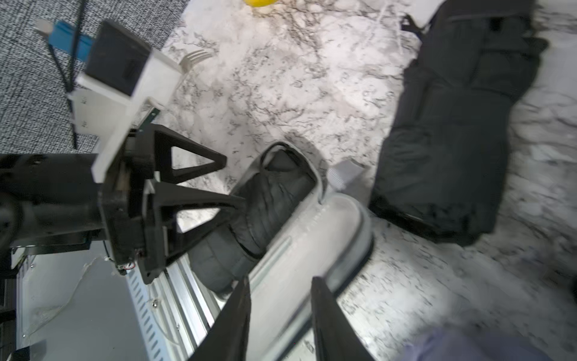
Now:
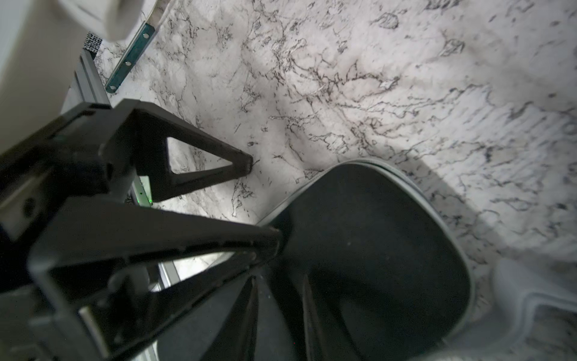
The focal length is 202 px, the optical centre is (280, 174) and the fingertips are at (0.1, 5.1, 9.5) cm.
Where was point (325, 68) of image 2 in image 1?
[271, 107]
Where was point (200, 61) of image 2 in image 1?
[203, 109]
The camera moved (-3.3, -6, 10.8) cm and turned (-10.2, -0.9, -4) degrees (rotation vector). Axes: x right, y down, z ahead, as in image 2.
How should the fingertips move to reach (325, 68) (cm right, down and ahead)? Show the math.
In image 1: (271, 107)
Lens distortion: small
Without the rotation = (271, 107) rotated by (10.2, 0.9, 4) degrees = (280, 64)
Parallax in x = 280 - 325 = -45 px
Pixels from centre = 280 - 280 = 0 px
Depth = (focal length * move right - pixels from centre * move ahead) / parallax = (202 * (-3.3) - 0 * 10.8) / (-45) = (-666.6 - 0) / (-45) = -666.6 / (-45) = 14.8 cm
Right of the camera: about 3.3 cm
Down from the camera: about -7.2 cm
Offset = (right, down, depth) - fingertips = (3.3, -7.2, 14.8) - (0.1, 5.1, 9.5) = (3.2, -12.3, 5.3) cm
If I closed now, would that point be between the fingertips? no
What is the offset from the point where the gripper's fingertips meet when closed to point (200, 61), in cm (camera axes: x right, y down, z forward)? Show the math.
In image 1: (203, 109)
Lens distortion: small
Without the rotation = (203, 109) rotated by (10.2, 0.9, 4) degrees = (207, 61)
Parallax in x = 207 - 200 = 7 px, too small to triangulate
Estimated depth: about 20.7 cm
Right of the camera: about -8.2 cm
Down from the camera: about -10.8 cm
Offset = (right, down, depth) - fingertips = (-8.2, -10.8, 20.7) - (0.1, 5.1, 9.5) = (-8.3, -15.9, 11.2) cm
If I closed now, would that point be between the fingertips? no
